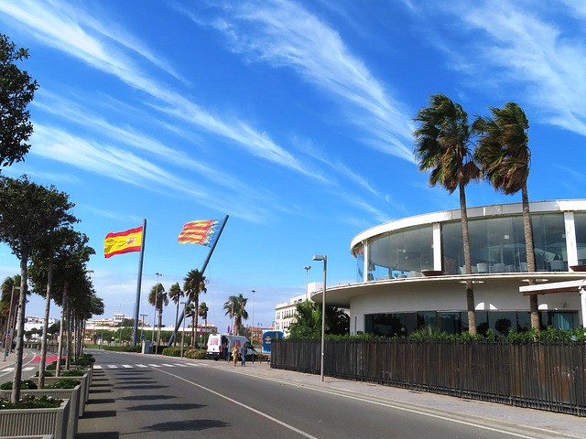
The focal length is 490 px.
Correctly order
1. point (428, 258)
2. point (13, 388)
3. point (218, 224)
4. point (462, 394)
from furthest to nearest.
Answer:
point (218, 224)
point (428, 258)
point (462, 394)
point (13, 388)

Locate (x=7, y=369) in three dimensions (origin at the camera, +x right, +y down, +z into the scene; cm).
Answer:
(-1750, 924, 3031)

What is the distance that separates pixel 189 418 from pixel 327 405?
15.2 feet

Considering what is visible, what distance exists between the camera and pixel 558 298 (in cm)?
2191

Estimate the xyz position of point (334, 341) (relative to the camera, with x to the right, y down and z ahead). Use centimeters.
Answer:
(221, 649, 2625)

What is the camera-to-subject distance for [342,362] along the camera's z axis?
2520 centimetres

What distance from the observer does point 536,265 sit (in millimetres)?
22016

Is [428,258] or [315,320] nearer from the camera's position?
[428,258]

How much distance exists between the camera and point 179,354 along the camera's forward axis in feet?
190

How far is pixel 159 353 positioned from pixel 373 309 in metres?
48.9

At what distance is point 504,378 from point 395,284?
10.9 m

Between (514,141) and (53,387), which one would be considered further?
(514,141)

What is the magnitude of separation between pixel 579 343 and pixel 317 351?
16.8 meters

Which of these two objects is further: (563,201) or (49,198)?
(563,201)

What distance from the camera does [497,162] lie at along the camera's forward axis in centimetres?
2112

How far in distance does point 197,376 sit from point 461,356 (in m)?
13.7

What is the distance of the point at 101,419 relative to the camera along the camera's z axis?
1138cm

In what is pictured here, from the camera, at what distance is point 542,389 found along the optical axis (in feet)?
46.6

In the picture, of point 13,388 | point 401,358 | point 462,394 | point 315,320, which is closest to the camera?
point 13,388

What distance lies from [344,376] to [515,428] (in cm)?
1437

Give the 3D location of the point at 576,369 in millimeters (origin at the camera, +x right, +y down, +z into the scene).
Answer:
(7533, 3980, 13133)

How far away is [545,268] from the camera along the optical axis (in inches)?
855

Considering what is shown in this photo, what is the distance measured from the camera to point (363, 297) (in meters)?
30.9
